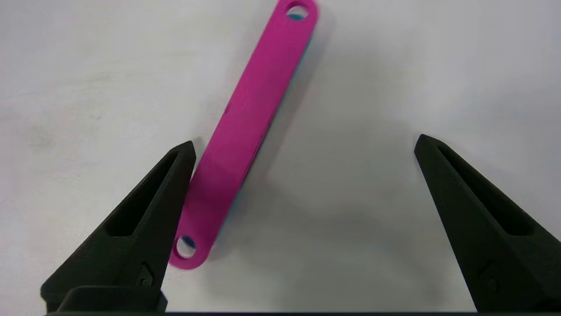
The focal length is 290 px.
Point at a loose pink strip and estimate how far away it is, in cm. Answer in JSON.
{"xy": [250, 132], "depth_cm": 11.9}
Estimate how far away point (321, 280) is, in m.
0.127
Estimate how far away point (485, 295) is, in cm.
7.9
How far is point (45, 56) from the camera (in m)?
0.145
